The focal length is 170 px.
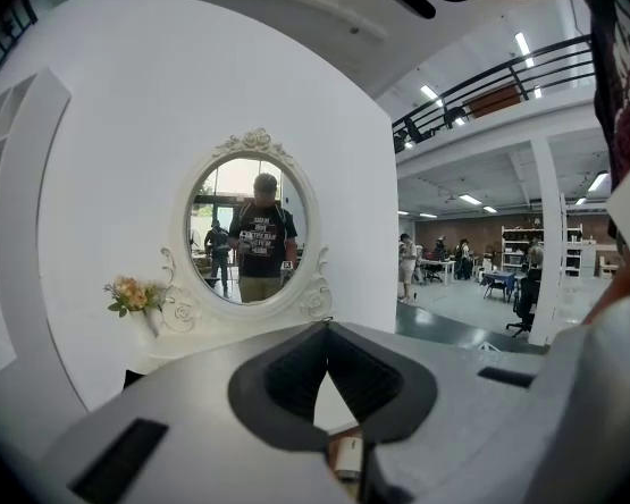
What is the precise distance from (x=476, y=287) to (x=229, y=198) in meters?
6.277

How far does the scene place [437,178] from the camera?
2929 millimetres

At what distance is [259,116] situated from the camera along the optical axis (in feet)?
1.784

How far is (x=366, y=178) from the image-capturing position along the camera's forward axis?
0.797 m

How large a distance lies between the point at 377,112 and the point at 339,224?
2.607 feet

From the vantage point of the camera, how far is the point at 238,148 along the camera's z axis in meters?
0.524

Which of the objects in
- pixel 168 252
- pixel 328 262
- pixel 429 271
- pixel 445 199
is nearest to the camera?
pixel 168 252

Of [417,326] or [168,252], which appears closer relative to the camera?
[168,252]

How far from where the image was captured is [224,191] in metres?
0.558

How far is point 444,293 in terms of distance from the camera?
12.936 feet

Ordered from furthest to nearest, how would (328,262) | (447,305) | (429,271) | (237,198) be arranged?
(429,271), (447,305), (328,262), (237,198)

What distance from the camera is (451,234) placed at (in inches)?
200.61

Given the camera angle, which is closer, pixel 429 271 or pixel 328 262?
pixel 328 262

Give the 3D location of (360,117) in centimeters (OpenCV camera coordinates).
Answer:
(24.6, -74.2, 76.7)

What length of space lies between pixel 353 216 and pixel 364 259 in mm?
220

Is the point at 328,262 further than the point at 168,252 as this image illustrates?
Yes

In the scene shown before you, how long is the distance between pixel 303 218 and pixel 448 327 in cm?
302.6

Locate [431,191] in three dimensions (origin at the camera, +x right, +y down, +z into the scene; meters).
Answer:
(2.928, -1.497, 3.603)

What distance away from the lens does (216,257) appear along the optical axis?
0.572m

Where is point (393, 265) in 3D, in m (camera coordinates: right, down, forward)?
(0.447, 0.079, 0.925)

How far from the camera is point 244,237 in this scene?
0.616 m

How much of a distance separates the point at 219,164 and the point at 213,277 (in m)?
0.407

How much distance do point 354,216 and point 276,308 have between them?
527mm
